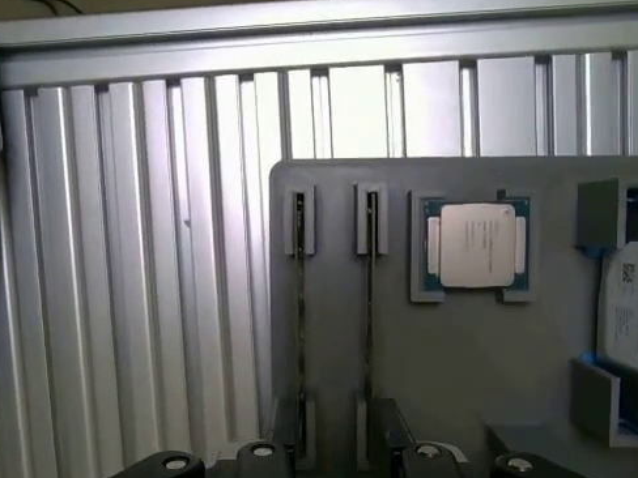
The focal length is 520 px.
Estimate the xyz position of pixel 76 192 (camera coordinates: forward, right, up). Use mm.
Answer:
(284, -136, 26)

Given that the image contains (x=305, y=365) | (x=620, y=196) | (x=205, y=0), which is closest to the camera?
(x=620, y=196)

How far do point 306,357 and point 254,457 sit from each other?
6.76 inches

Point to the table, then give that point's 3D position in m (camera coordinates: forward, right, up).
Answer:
(139,276), at (0.284, -0.101, -0.021)

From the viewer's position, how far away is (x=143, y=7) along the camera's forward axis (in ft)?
3.78

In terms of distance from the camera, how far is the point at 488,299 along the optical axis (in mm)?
277

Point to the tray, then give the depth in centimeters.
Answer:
(479, 380), 27.7 centimeters

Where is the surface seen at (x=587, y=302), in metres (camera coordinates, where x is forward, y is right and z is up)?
(0.277, 0.143, -0.034)

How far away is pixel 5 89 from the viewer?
0.928 ft

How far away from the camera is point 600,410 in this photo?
0.25 m

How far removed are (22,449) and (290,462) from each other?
0.842 feet

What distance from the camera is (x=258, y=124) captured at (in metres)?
0.28

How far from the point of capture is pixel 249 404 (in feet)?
0.94

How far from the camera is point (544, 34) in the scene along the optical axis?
284 millimetres

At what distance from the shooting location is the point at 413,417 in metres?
0.28

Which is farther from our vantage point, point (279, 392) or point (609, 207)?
point (279, 392)

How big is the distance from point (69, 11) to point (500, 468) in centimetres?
133.2

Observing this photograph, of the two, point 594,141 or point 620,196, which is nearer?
point 620,196

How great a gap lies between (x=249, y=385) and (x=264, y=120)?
14.8cm
